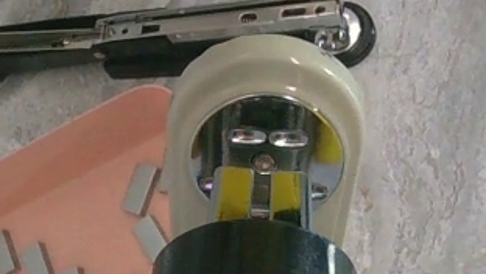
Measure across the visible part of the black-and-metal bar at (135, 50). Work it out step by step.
Physical span ≈ 3.7 cm
Opposite edges: (133, 11), (137, 76)
Apparent span = √((137 − 133)² + (76 − 11)²) = 65 px
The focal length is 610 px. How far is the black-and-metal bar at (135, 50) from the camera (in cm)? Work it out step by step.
Depth = focal length × physical span / apparent span = 610 × 3.7 / 65 = 34.7 cm
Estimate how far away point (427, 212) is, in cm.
28.6
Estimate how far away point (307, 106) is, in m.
0.104
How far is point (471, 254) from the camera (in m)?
0.275
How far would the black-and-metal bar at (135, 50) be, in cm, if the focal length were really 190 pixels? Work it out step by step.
Depth = focal length × physical span / apparent span = 190 × 3.7 / 65 = 10.8 cm
